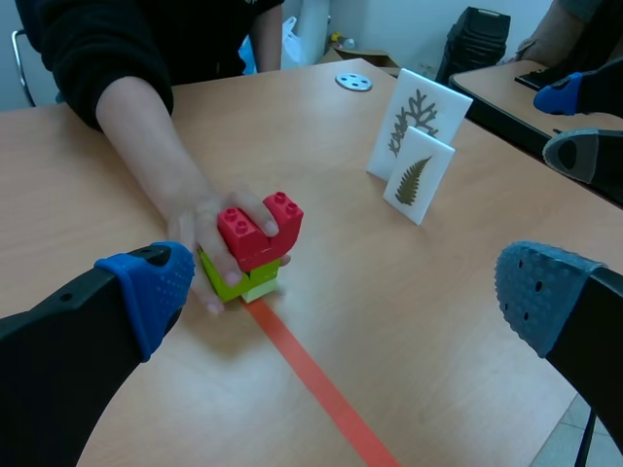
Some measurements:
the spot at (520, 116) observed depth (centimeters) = 78.6
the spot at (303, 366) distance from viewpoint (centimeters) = 32.9
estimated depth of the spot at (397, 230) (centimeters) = 47.3
